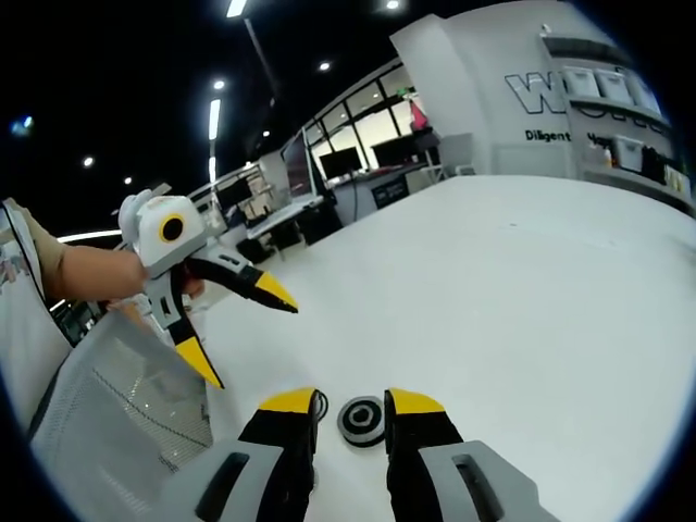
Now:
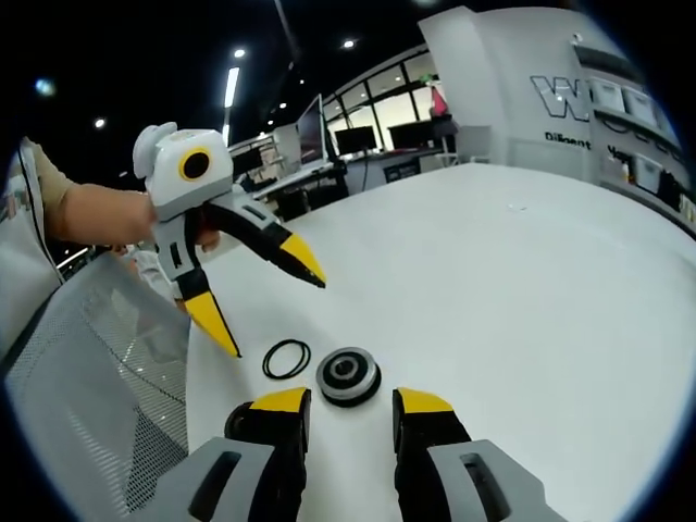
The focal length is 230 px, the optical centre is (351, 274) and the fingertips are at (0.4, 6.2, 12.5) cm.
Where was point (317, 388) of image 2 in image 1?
[337, 431]
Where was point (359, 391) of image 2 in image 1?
[375, 434]
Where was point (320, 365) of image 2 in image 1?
[340, 412]
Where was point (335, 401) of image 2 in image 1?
[354, 443]
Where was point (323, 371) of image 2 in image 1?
[343, 418]
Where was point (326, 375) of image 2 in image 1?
[346, 422]
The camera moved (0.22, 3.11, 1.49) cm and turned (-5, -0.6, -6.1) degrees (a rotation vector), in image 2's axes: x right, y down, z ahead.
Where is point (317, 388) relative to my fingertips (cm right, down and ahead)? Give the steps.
Match in image 1: (337, 431)
Lens distortion: too large to triangulate
Depth by eye ≈ 15.8 cm
Right of the camera ≈ -2.6 cm
Down from the camera ≈ 8.7 cm
Offset = (right, down, depth) − fingertips = (-2.6, 8.7, 15.8) − (0.4, 6.2, 12.5) = (-3.0, 2.5, 3.3) cm
Between the fingers? no
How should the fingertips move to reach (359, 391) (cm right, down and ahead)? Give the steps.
Match in image 1: (375, 434)
Lens distortion: too large to triangulate
Depth by eye ≈ 13.2 cm
Right of the camera ≈ 0.5 cm
Down from the camera ≈ 7.4 cm
Offset = (right, down, depth) − fingertips = (0.5, 7.4, 13.2) − (0.4, 6.2, 12.5) = (0.1, 1.2, 0.7) cm
Between the fingers? maybe
